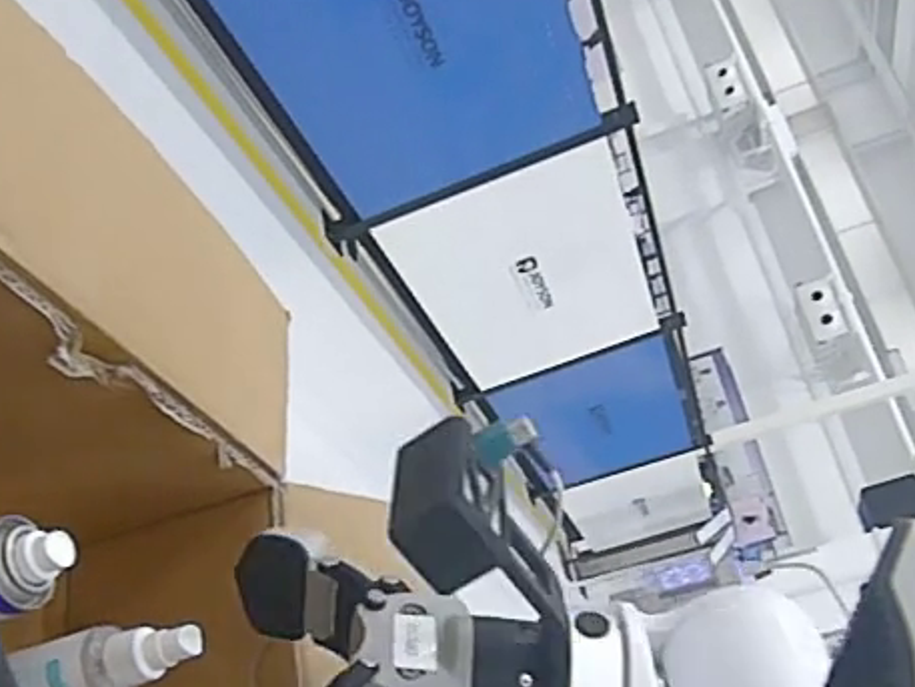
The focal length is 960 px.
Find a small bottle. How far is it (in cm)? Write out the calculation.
Position in the image: (17, 559)
Opposite edges: (1, 517), (44, 603)
Apparent size = sqrt((44 - 1)**2 + (603 - 517)**2) = 96 px
Physical size ~ 4.3 cm
Distance from the camera = focal length * physical size / apparent size = 960 * 4.3 / 96 = 43.0 cm
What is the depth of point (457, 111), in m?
3.148
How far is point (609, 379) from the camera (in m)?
4.602
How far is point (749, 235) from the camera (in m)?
6.242
